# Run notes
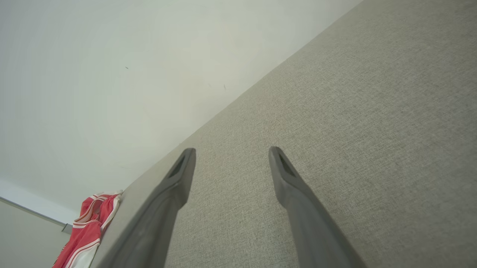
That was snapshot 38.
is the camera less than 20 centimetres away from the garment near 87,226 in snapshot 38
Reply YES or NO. NO
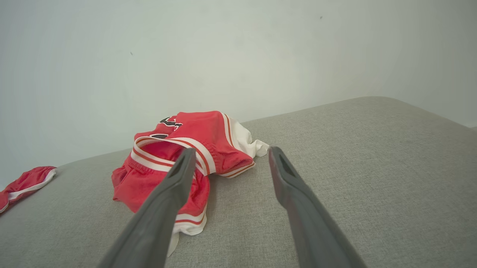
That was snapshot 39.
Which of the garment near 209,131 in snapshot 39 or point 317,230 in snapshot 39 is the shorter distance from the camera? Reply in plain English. It's point 317,230 in snapshot 39.
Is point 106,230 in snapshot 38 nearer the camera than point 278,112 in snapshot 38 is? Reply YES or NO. NO
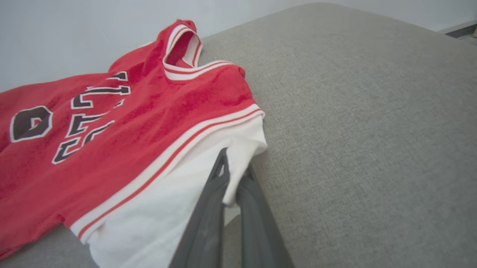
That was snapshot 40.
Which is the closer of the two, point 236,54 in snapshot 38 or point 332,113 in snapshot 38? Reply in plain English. The nearer one is point 332,113 in snapshot 38.
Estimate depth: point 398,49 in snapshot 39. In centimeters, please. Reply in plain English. Close to 52.2 centimetres.
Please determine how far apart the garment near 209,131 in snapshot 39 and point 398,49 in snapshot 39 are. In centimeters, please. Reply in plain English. Best guess: 64.4 centimetres.
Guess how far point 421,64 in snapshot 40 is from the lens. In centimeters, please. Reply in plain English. Looks like 16.3 centimetres.
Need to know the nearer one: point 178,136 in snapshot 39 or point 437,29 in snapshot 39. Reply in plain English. Point 178,136 in snapshot 39 is closest.
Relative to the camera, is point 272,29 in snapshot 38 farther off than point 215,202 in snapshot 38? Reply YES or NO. YES
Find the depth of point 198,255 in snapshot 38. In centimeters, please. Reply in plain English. Point 198,255 in snapshot 38 sits about 21.4 centimetres away.
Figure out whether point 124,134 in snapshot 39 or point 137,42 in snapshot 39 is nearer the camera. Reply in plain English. That's point 137,42 in snapshot 39.
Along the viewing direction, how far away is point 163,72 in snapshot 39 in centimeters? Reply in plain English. Estimated at 57.8 centimetres.
